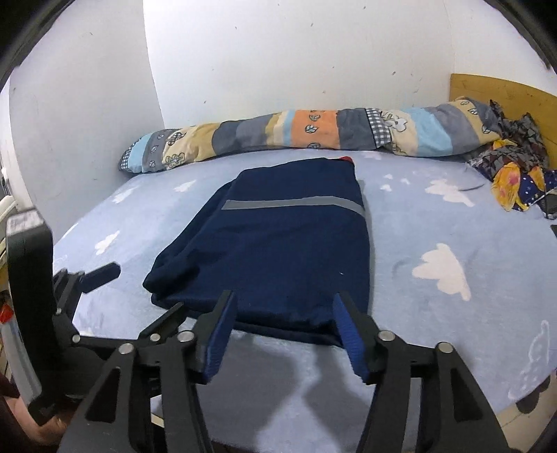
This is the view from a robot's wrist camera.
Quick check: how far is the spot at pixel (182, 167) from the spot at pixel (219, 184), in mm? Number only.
374
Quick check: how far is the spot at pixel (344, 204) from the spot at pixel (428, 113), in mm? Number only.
713
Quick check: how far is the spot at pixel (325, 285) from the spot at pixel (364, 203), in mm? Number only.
249
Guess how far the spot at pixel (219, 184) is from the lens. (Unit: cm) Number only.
57.4
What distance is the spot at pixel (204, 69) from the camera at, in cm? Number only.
98.7
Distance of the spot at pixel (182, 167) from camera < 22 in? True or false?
false
